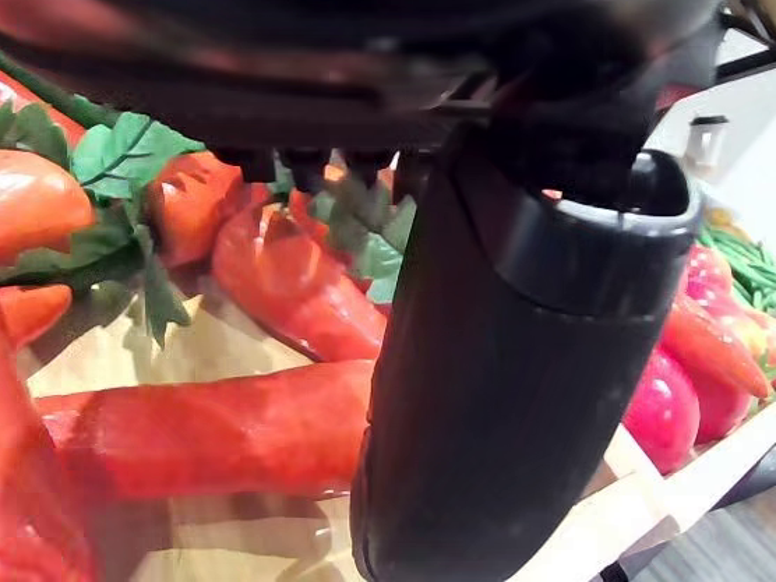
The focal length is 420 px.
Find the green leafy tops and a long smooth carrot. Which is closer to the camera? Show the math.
Green leafy tops: pixel (127, 157), depth ≈ 15.8 cm
Long smooth carrot: pixel (219, 436), depth ≈ 10.6 cm
Compare the depths: 10.6 < 15.8
Closer to the camera: long smooth carrot
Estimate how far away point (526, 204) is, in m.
0.04
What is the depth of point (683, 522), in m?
0.14
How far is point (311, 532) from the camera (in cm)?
12.7
